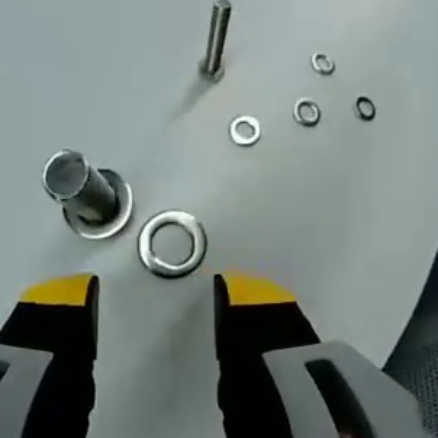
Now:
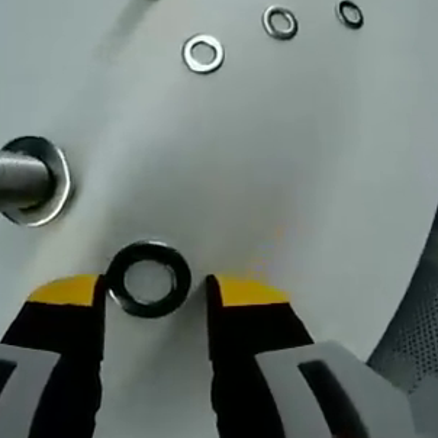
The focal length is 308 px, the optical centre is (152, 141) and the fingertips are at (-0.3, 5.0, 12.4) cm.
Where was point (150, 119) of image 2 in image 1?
[198, 175]
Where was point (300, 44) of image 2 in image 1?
[321, 131]
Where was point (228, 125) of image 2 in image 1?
[258, 188]
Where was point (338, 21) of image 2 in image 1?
[354, 113]
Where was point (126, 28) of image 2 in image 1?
[189, 102]
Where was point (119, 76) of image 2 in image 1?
[179, 138]
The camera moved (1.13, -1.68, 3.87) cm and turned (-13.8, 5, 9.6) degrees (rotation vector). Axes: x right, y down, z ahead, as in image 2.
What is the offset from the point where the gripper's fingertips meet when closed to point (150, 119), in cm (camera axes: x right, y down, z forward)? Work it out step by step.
Match in image 1: (198, 175)
Lens distortion: small
Corrected for the turn = (198, 175) rotated by (13.8, -5, -9.6) degrees = (170, 95)
Shift in y = 95 - 119 = -24 px
Pixels from centre = 95 - 141 = -46 px
Depth = (focal length * move down - pixels from centre * move ahead) / shift = (308 * (-1.68) - (-46) * 3.87) / (-24) = (-517.44 - (-178.02)) / (-24) = -339.42 / (-24) = 14.1 cm
Right of the camera = (x - centre x) * depth / focal length = (150 - 152) * 14.1 / 308 = -0.1 cm
Down from the camera = (y - centre y) * depth / focal length = (119 - 141) * 14.1 / 308 = -1.0 cm
Offset = (right, down, depth) - fingertips = (-0.1, -1.0, 14.1) - (-0.3, 5.0, 12.4) = (0.2, -6.0, 1.7) cm
Between the fingers? no
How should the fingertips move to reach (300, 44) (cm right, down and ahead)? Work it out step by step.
Match in image 1: (321, 131)
Lens distortion: too large to triangulate
Depth by eye: about 13.9 cm
Right of the camera: about 7.6 cm
Down from the camera: about -5.0 cm
Offset = (right, down, depth) - fingertips = (7.6, -5.0, 13.9) - (-0.3, 5.0, 12.4) = (7.9, -10.0, 1.5) cm
Between the fingers? no
